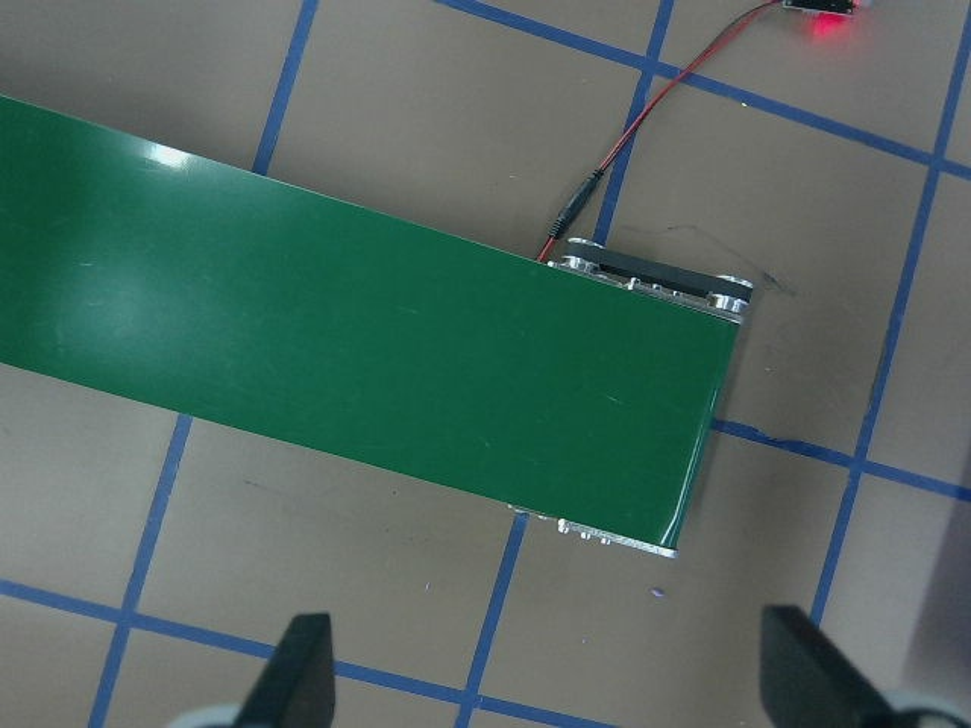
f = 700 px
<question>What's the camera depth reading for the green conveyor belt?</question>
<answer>0.408 m</answer>
